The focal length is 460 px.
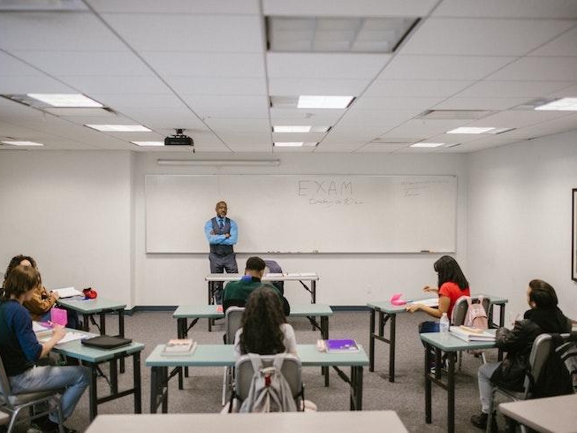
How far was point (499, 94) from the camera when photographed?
3.36 meters

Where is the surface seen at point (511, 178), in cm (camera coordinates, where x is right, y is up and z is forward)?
(310, 52, 632)

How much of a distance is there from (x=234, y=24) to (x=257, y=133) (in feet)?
11.2

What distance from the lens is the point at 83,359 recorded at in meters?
3.26

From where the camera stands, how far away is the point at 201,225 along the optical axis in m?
7.73

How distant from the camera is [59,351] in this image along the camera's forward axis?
3.42 m

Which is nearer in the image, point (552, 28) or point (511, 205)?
point (552, 28)

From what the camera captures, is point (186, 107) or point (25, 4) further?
point (186, 107)

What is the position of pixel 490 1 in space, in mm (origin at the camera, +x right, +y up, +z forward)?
(806, 857, 1807)

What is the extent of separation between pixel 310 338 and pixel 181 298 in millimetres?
2692

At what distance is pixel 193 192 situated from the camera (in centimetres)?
774

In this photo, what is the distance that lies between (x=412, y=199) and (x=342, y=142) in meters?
2.21

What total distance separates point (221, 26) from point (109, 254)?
624cm

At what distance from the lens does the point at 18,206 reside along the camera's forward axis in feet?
24.7

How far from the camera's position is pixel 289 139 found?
5.97 metres

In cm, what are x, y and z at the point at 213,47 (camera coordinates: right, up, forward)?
(-39, 87, 236)

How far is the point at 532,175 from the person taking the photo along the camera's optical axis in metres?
5.80

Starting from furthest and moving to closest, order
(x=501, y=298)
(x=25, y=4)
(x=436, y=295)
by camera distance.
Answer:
1. (x=436, y=295)
2. (x=501, y=298)
3. (x=25, y=4)

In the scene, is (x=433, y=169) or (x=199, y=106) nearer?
(x=199, y=106)

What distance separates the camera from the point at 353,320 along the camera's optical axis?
23.7 ft

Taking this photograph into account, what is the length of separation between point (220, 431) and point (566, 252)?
471 cm

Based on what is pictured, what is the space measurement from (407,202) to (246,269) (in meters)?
4.40

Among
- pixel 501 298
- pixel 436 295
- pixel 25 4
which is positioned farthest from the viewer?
pixel 436 295
